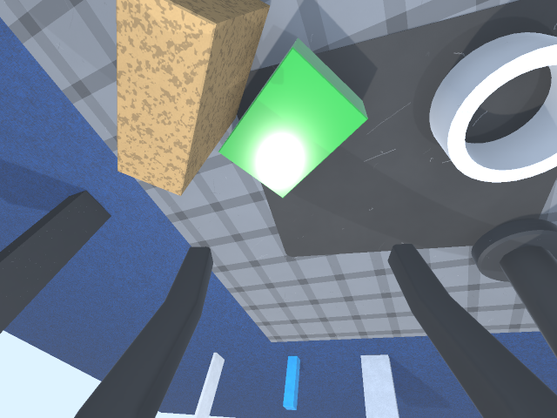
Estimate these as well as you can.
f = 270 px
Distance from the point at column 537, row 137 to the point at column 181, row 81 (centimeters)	27 centimeters
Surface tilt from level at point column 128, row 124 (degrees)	0 degrees
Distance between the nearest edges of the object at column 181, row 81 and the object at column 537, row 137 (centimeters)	15 centimeters
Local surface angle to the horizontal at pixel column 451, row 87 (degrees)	90 degrees
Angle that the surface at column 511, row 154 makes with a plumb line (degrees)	0 degrees
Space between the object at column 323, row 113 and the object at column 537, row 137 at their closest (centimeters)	6 centimeters
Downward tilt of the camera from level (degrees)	49 degrees
